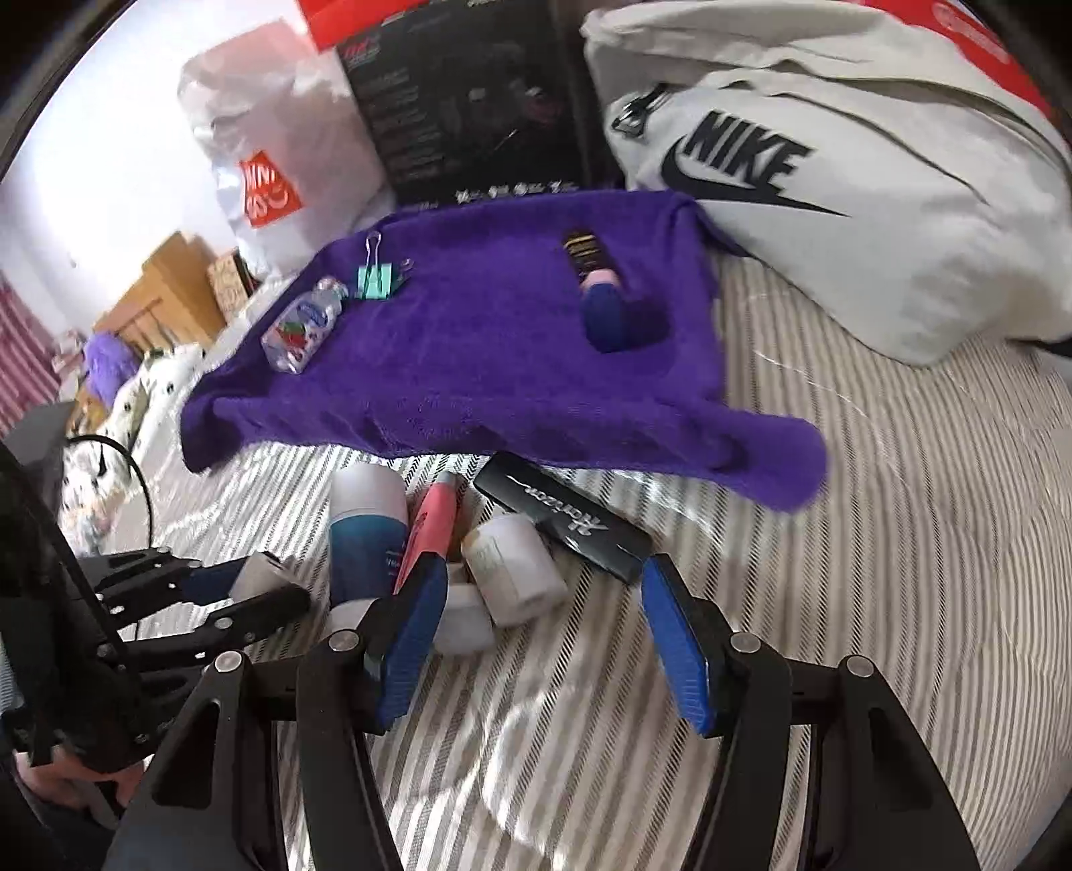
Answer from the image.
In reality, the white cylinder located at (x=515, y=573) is 2.7 cm wide.
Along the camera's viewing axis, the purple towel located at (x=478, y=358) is 22.5 cm out.
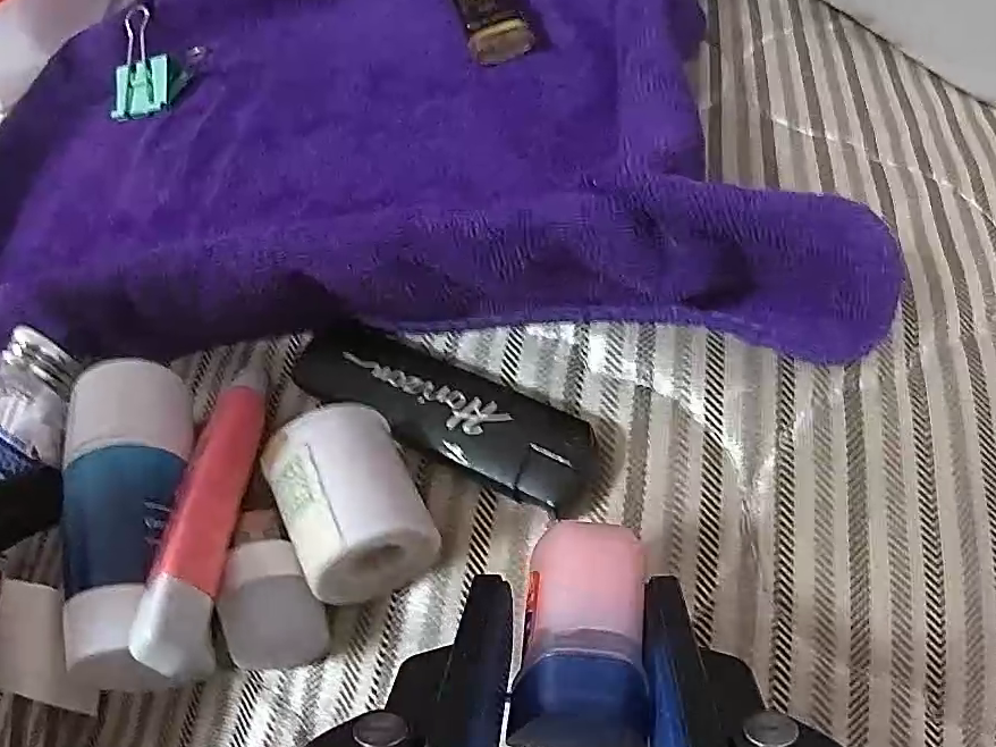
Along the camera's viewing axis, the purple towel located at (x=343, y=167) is 20.8 cm out.
